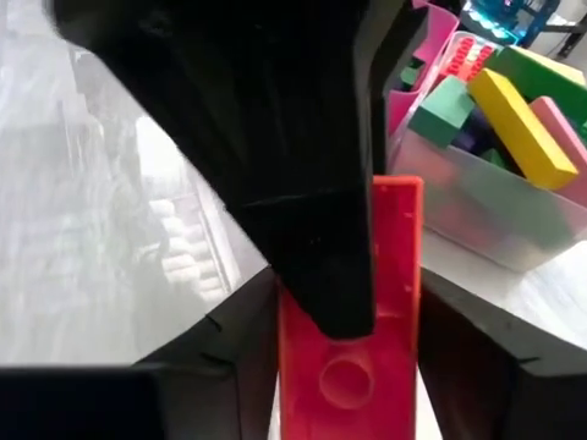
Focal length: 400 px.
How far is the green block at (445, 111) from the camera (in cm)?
23.1
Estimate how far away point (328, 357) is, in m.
0.091
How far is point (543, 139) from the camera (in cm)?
21.4
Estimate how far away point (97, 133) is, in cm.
26.9
